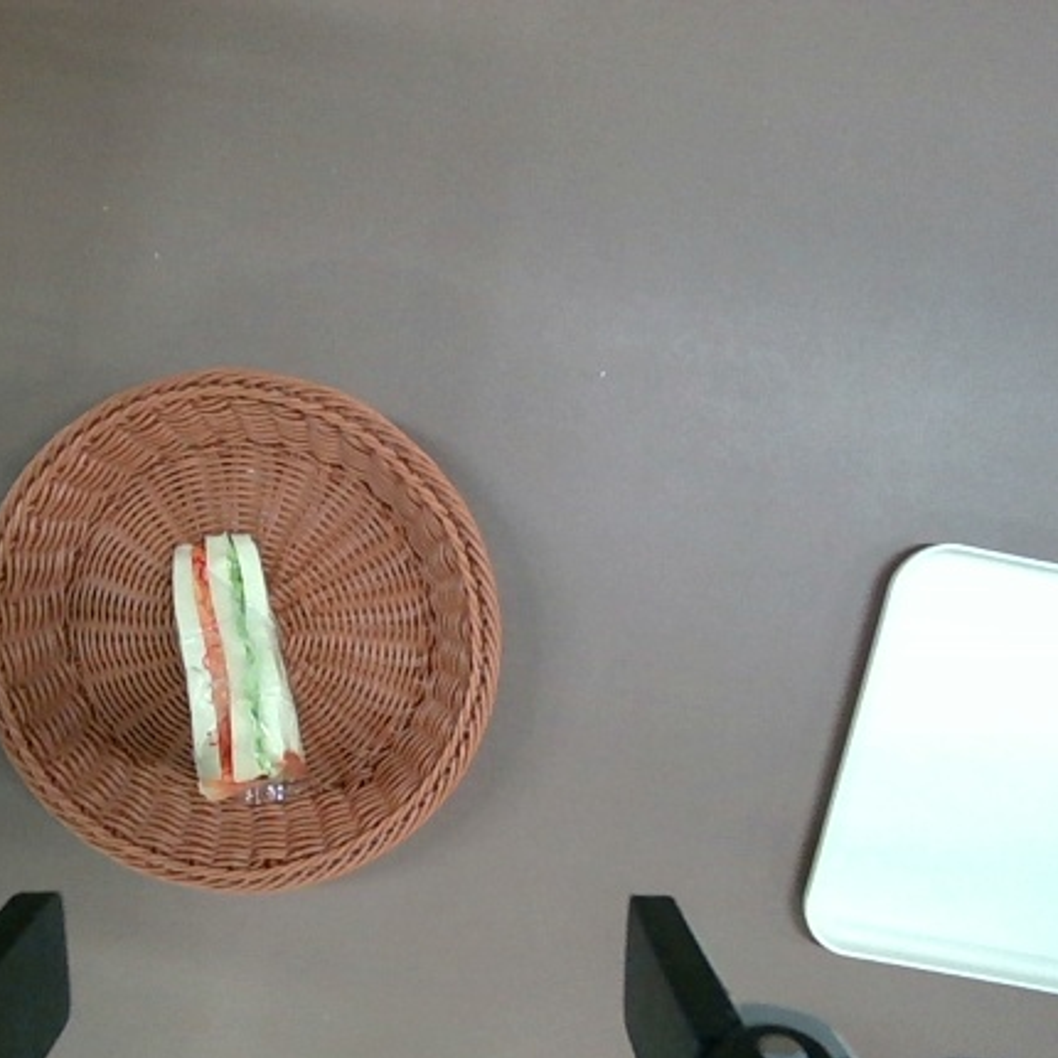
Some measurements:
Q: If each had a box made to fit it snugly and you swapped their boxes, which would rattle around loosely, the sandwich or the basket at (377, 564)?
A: the sandwich
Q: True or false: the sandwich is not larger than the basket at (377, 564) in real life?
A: true
